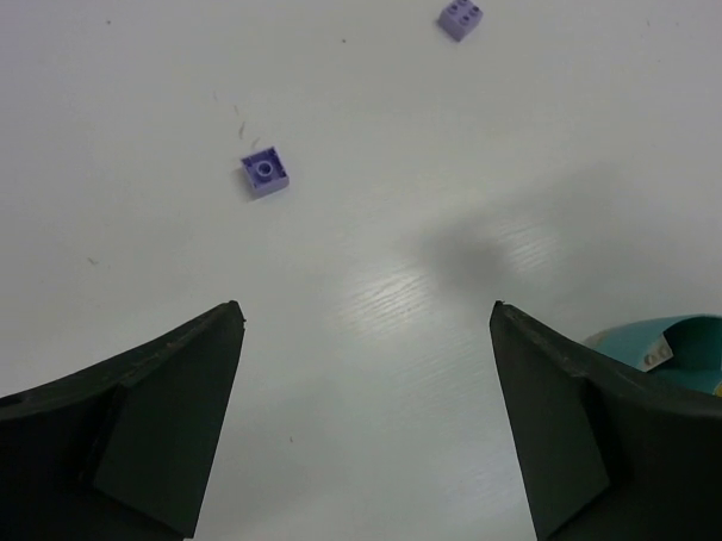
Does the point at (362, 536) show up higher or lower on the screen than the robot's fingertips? In the image, the point at (362, 536) appears lower than the robot's fingertips.
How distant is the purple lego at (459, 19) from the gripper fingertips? Around 415 mm, I'd say.
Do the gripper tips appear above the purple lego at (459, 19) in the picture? No.
